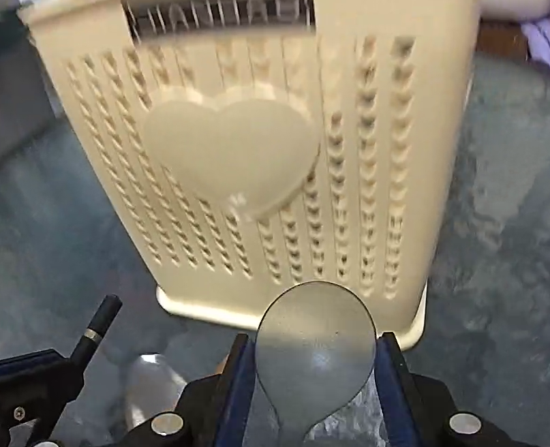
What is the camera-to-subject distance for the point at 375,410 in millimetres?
156

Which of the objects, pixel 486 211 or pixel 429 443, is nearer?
pixel 429 443

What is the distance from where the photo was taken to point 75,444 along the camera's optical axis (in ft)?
0.521

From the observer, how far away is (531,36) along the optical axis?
487mm

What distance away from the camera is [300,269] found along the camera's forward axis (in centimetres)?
15.8

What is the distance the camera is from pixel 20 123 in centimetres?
78.4

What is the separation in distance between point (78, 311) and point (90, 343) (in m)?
0.068

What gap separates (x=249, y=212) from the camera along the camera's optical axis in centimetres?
14.1

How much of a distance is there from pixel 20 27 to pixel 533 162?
837mm

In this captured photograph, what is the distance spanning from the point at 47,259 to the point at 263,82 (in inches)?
8.88

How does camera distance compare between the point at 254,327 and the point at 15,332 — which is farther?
the point at 15,332

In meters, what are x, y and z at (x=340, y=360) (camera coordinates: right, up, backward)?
(0.019, -0.040, -0.117)

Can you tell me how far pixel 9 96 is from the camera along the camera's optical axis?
0.730 metres

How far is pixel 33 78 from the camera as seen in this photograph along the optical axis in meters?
0.791

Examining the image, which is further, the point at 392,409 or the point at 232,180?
the point at 232,180

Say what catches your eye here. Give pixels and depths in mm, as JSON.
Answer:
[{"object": "grey translucent spoon", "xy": [314, 342], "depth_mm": 119}]

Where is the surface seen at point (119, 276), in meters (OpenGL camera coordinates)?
(-0.092, -0.031, -0.236)

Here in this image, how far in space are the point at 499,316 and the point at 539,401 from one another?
0.160 feet
